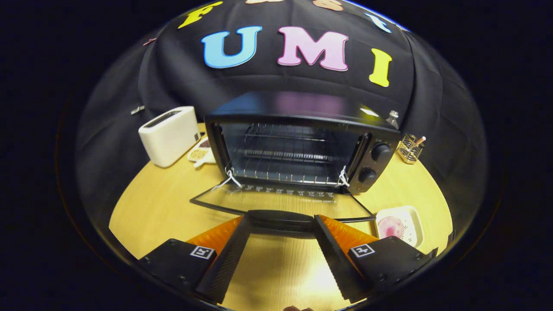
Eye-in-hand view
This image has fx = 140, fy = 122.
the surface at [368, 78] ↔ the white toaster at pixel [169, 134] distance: 967 millimetres.
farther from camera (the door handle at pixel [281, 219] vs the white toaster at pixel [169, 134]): The white toaster.
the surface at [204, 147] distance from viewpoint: 442 millimetres.
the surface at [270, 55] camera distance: 495 millimetres.
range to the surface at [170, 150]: 344 millimetres.
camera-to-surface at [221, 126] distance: 219 millimetres.
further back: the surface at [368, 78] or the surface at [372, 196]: The surface at [368, 78].
